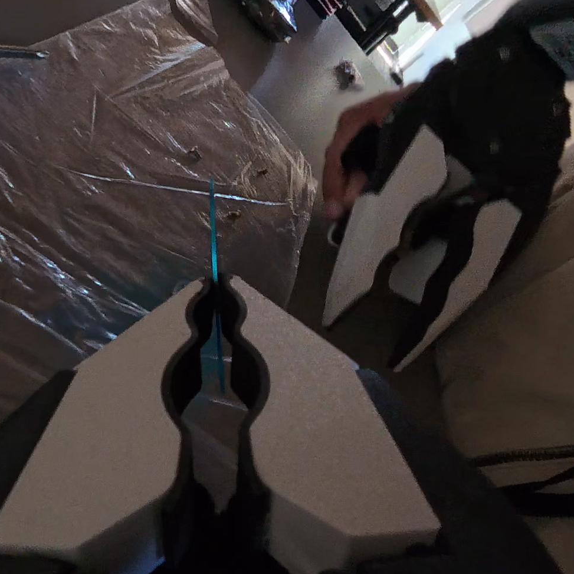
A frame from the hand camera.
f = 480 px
depth reading for pixel (458, 376):
14.5 inches
range delta pixel (42, 236) minus pixel (103, 397):
3.3 inches
camera depth of pixel (110, 538):
2.3 inches
